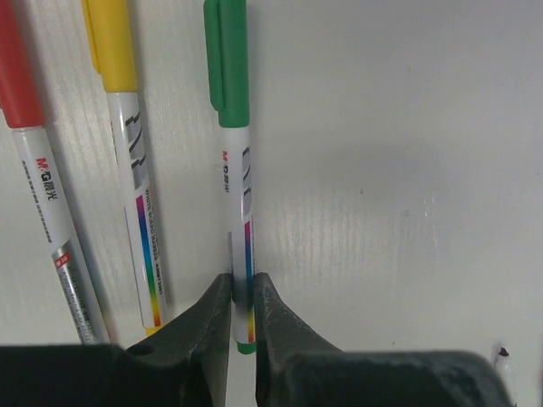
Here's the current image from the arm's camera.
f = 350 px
Suppose wrapping paper unrolled sideways across the frame reached the yellow cap at 106,15 first and the green cap at 225,15 second. Which edge, left or right, did it start at?
left
Splitting the picture with one vertical line so the yellow cap at 106,15 and the green cap at 225,15 land on different sides, which side gets the green cap at 225,15: right or left?
right
